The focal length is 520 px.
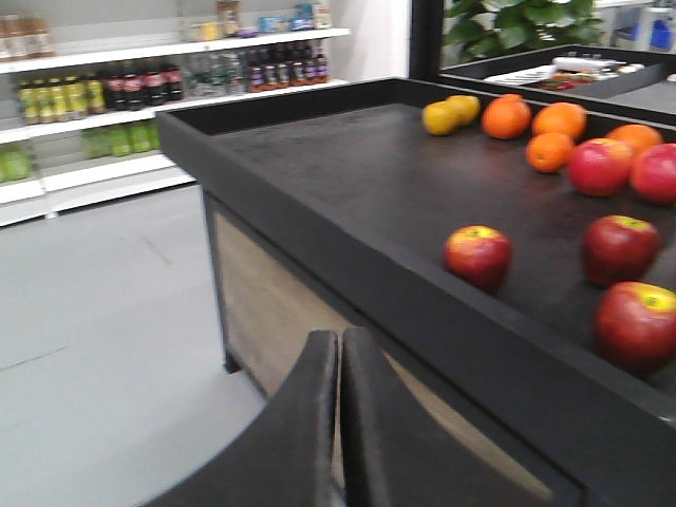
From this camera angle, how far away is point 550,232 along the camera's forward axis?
0.759 metres

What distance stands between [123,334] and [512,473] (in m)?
1.450

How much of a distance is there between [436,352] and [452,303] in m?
0.070

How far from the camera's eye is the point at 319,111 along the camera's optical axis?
1449mm

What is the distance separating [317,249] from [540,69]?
4.241 ft

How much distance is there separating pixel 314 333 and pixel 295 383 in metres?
0.020

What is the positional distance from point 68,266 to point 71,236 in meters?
0.317

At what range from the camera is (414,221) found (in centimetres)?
81.3

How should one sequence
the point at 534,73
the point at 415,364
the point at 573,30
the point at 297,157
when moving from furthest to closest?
1. the point at 573,30
2. the point at 534,73
3. the point at 297,157
4. the point at 415,364

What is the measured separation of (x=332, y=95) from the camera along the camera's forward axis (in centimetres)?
145.9

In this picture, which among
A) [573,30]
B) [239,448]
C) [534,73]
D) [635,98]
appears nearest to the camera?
[239,448]

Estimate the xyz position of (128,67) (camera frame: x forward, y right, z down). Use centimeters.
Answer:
(290.6, -113.0, -93.7)

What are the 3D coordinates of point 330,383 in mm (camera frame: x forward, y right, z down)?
(91, -1, 25)

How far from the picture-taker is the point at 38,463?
1.267 meters

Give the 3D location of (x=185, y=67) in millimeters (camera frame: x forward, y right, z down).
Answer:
(3102, -874, -1003)

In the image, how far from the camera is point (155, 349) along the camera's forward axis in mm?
1661

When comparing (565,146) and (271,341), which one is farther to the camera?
(271,341)

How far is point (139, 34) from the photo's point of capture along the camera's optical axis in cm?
298.0

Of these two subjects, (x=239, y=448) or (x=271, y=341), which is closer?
(x=239, y=448)

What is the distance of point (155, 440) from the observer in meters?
1.325

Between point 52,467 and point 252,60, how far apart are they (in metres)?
2.500

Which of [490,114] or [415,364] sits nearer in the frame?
[415,364]

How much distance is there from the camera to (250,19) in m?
3.297
